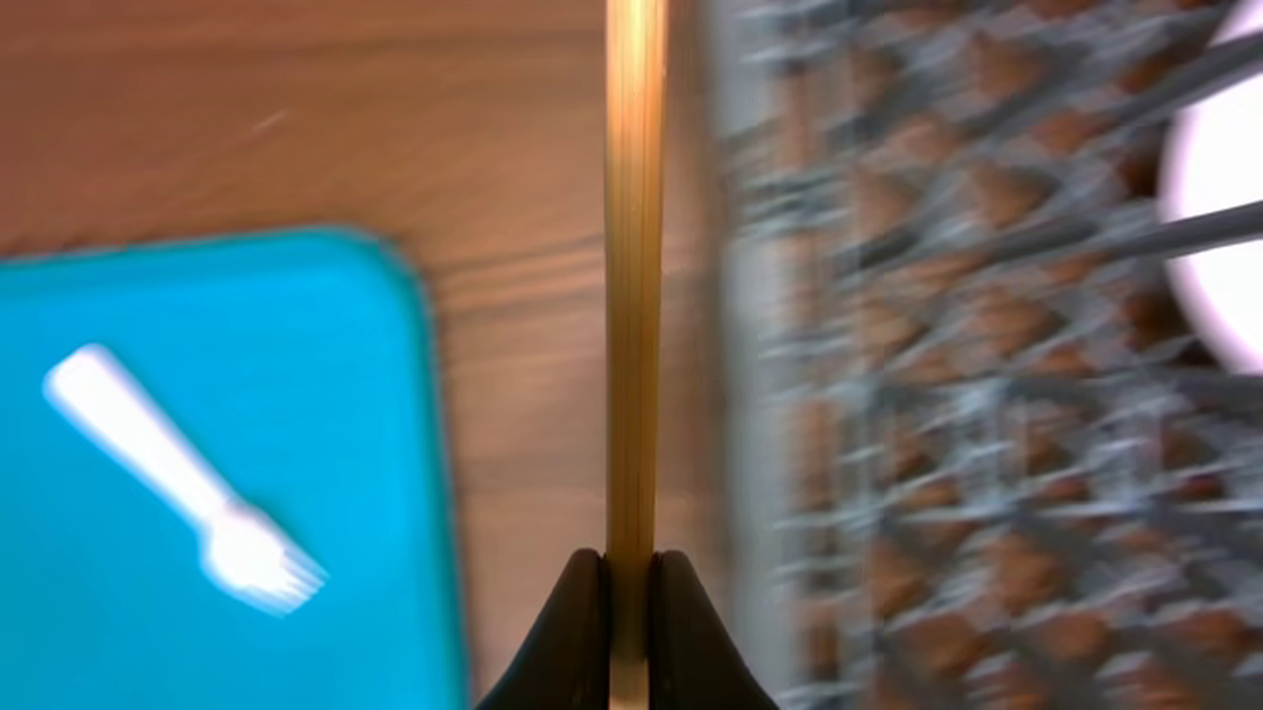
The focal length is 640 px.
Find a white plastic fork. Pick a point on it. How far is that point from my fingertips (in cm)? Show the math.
Where the fingertips would meet: pixel (624, 587), depth ≈ 9.5 cm
White plastic fork: pixel (257, 563), depth ≈ 29.3 cm
Forward = object depth − fingertip depth = 29.3 − 9.5 = 19.8 cm
Right of the fingertips ≈ -17.0 cm
Down from the fingertips ≈ 6.2 cm
Distance = √(forward² + right² + down²) = √(19.8² + (-17.0)² + 6.2²) = 26.8 cm
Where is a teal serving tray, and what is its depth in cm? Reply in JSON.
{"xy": [265, 326], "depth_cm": 29.3}
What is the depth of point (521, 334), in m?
0.289
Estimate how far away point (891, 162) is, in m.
0.273
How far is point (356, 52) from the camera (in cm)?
29.4
